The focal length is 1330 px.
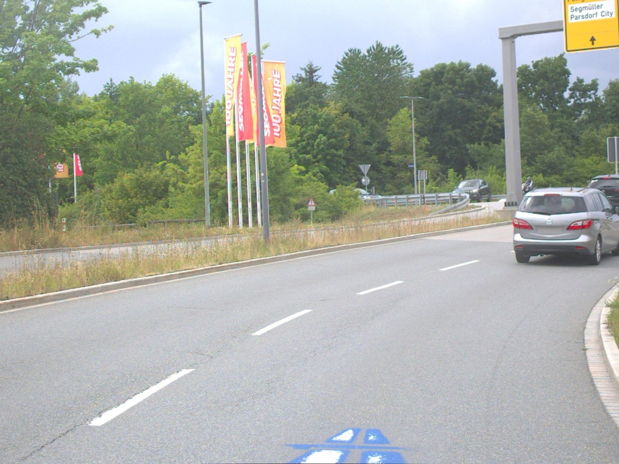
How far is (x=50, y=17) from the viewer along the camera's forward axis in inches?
1558

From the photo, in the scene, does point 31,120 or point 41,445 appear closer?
point 41,445

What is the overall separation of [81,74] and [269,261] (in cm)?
1851

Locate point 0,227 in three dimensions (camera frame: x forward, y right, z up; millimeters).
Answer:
(36983, -8620, 133)

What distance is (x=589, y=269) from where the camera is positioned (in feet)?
87.5

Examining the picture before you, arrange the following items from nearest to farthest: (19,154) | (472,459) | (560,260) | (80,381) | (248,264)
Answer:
(472,459), (80,381), (248,264), (560,260), (19,154)

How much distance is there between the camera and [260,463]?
7846mm

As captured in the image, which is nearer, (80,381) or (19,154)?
(80,381)

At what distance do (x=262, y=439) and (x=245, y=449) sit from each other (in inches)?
19.0

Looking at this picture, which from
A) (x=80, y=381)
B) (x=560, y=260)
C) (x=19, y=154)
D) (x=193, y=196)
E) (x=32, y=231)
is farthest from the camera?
(x=193, y=196)

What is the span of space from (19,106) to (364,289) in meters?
20.8

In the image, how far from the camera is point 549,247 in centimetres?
2700

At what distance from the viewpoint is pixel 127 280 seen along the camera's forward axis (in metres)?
21.5

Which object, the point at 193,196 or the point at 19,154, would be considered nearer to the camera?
the point at 19,154

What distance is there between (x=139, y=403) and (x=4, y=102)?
29.1 meters

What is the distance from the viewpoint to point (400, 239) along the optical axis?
34571mm

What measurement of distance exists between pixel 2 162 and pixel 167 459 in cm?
3054

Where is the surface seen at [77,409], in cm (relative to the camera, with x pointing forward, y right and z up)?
(974, -170, -129)

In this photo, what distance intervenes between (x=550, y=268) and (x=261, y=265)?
19.1 feet

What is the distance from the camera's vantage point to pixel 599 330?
629 inches

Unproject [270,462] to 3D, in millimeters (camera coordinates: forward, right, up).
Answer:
(7835, -233, -1355)

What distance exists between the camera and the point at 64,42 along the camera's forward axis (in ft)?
125

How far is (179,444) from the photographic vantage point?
8405 mm
